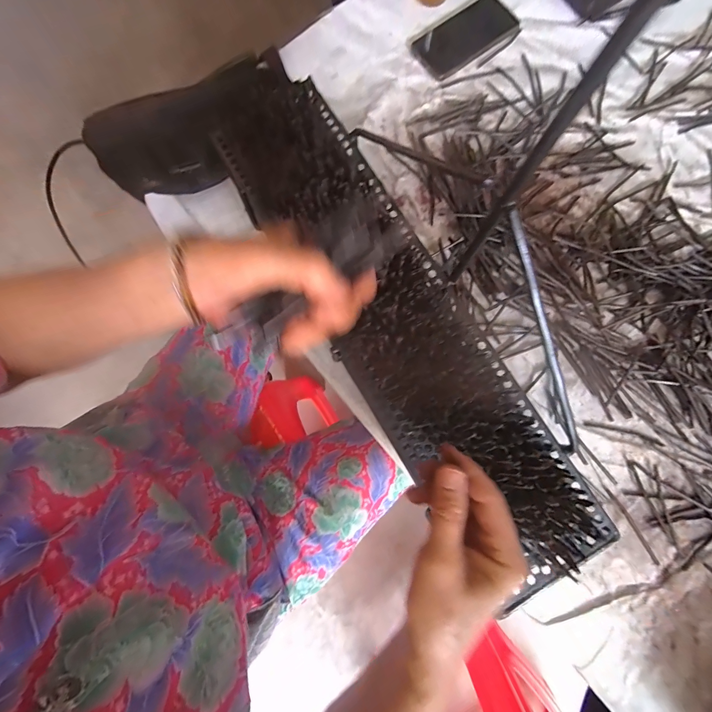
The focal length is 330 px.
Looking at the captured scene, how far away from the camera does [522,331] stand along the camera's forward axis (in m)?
0.433

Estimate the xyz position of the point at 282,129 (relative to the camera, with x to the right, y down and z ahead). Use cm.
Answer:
(-8.1, -24.7, 36.5)

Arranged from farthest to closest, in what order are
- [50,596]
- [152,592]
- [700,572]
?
1. [700,572]
2. [152,592]
3. [50,596]

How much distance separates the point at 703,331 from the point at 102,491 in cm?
66.0

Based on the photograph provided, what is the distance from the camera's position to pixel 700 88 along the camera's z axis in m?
0.498

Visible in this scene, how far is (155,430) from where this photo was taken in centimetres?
35.5

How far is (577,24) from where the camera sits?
52.5 cm

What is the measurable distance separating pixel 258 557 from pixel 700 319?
60.6 cm

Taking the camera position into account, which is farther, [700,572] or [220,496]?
[700,572]

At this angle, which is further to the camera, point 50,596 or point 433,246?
point 433,246

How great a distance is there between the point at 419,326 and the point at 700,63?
0.648 metres

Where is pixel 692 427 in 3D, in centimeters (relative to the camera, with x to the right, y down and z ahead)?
(41.9, 9.0, 41.6)

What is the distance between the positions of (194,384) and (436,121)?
51.5 cm

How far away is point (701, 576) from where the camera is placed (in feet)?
1.271

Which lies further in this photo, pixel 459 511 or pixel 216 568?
pixel 216 568

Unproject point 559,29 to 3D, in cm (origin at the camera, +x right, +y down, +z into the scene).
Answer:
(31.8, -51.1, 52.4)

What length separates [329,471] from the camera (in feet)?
1.494

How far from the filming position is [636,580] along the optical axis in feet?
1.276

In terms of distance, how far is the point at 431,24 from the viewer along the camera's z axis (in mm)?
534

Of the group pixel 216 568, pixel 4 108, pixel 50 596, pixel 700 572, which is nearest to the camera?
pixel 50 596

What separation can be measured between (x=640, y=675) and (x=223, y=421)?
58.5 cm

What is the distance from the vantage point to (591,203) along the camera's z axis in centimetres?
47.2

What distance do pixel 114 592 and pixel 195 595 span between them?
5.2 centimetres
